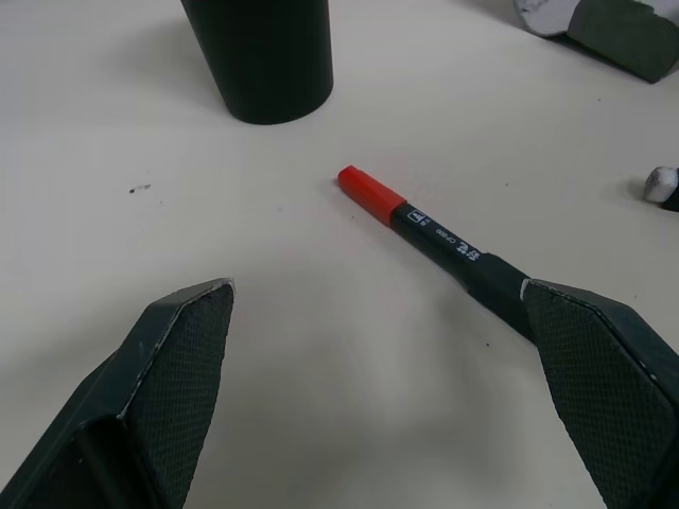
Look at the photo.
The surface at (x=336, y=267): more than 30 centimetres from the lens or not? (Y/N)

N

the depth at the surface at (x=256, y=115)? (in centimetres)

20.6 centimetres

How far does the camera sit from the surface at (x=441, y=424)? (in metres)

0.110 metres

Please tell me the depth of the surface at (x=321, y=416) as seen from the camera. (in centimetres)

11.3 centimetres

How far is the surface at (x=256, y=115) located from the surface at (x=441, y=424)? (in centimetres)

16.4 centimetres

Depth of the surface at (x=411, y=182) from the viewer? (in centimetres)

16.9 centimetres

